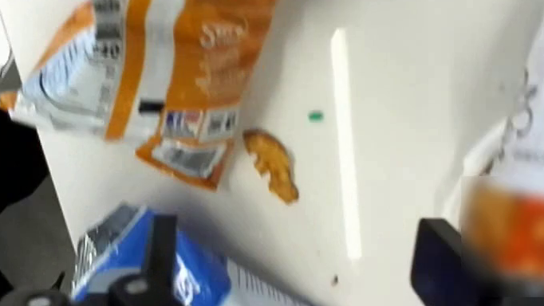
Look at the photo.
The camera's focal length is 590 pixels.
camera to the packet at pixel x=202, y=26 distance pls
271 millimetres.
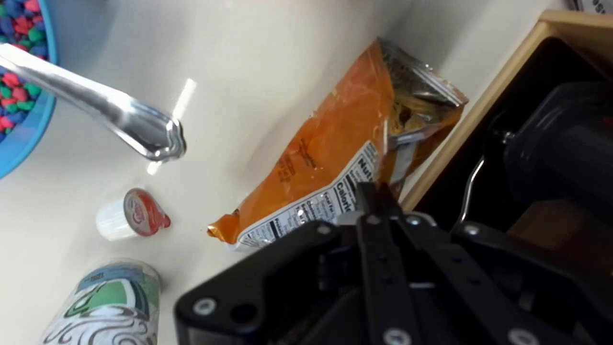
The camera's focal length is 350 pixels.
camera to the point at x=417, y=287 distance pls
97 millimetres.
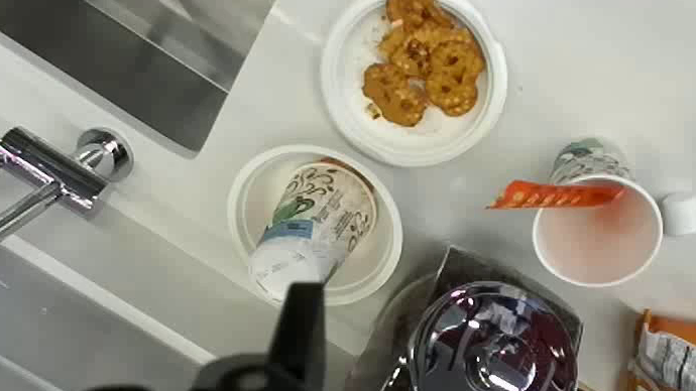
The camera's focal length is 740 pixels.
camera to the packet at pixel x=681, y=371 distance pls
631 millimetres.
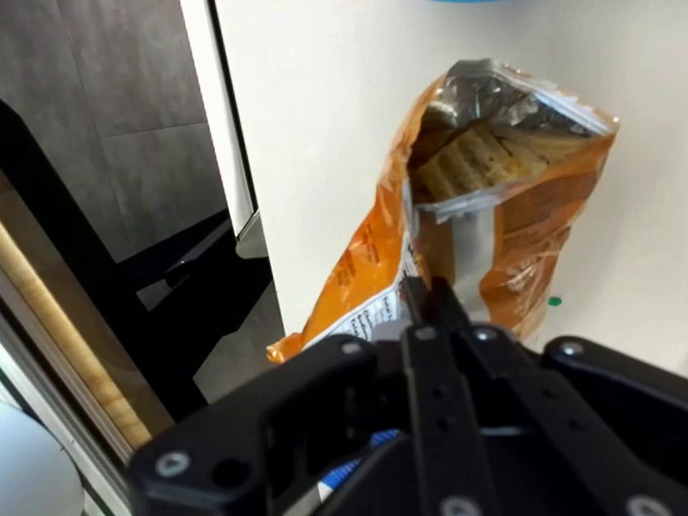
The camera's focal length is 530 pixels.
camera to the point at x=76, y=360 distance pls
408 millimetres.
